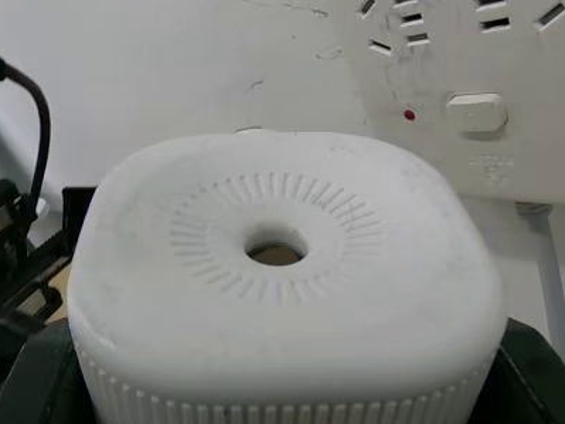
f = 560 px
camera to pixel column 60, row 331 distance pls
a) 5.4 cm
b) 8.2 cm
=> b
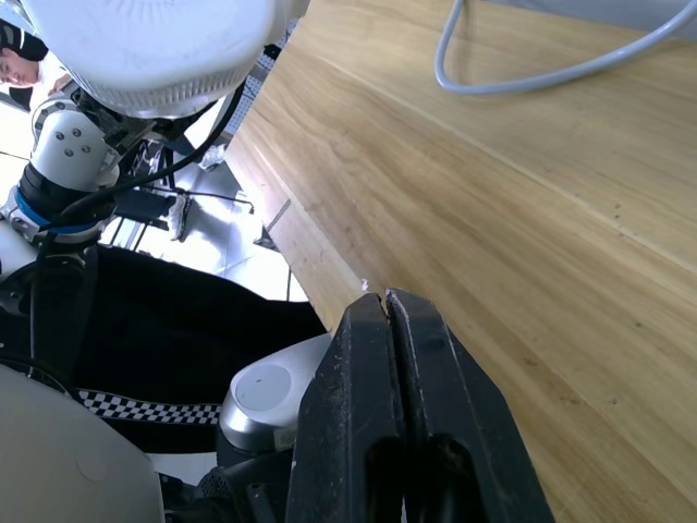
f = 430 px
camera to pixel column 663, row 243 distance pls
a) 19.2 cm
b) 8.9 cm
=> a
